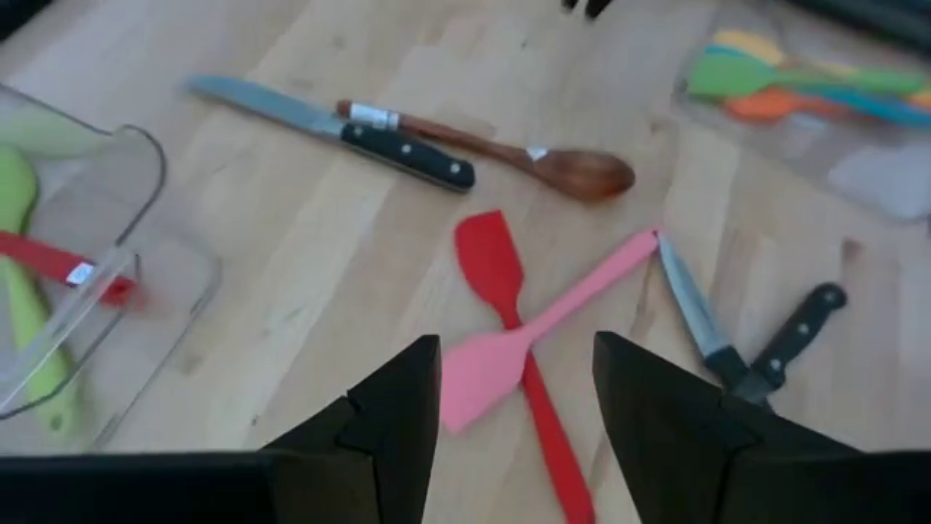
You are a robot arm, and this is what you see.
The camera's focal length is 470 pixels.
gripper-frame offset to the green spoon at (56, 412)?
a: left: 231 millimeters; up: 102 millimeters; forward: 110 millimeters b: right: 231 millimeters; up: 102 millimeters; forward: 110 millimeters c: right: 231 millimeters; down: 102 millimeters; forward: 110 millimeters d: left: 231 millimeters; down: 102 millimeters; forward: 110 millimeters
d
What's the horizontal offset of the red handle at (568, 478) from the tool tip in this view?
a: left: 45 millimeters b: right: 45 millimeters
b
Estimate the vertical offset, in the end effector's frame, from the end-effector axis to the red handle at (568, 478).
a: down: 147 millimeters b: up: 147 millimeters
a
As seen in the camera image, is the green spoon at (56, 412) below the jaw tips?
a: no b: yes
b
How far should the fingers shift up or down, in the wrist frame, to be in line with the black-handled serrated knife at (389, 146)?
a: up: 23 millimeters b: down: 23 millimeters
a
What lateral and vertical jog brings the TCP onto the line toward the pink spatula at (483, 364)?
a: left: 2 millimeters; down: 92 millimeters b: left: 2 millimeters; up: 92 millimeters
a
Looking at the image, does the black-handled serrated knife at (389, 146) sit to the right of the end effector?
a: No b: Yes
a
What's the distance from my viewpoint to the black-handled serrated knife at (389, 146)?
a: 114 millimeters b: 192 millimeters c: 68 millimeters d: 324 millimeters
d
